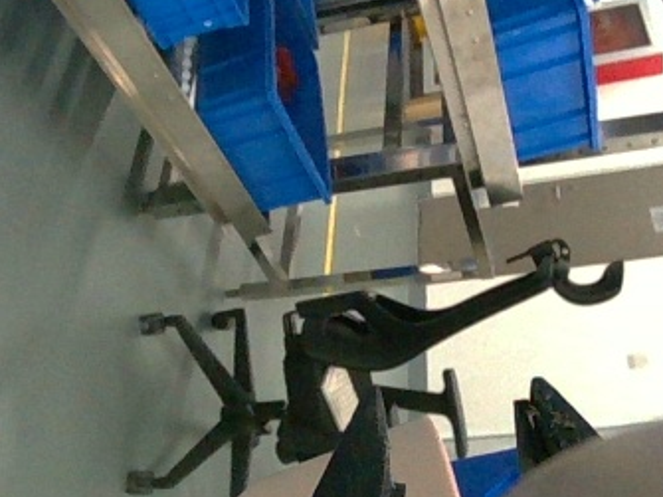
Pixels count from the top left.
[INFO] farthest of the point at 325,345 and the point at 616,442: point at 325,345
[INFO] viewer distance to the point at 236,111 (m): 1.6
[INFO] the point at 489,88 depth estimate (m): 1.4
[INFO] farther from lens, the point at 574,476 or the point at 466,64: point at 466,64
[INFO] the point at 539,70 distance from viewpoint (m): 1.4
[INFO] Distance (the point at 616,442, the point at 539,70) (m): 1.4
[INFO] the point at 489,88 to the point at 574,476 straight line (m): 1.4
